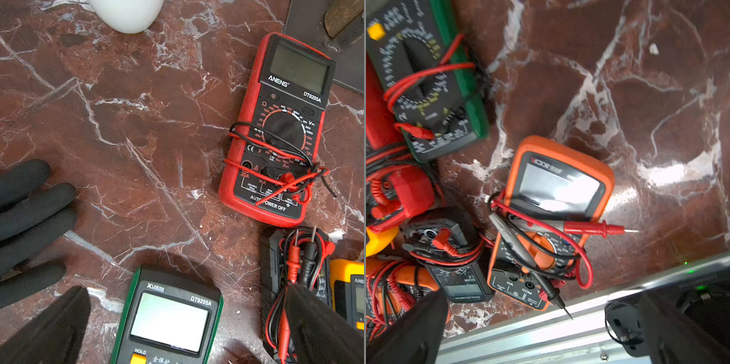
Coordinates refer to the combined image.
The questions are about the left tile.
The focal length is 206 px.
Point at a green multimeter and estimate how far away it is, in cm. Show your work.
Position in the image: (170, 318)
Edge pixels: (122, 312), (213, 336)
Size in the image = √((213 - 122)² + (336 - 312)²) = 94 px
True size ≈ 8.4 cm
Distance = focal length · true size / size in the image = 206 · 8.4 / 94 = 18.4 cm
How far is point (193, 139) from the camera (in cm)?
22.8
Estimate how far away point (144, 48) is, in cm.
23.0
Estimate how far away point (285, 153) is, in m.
0.194
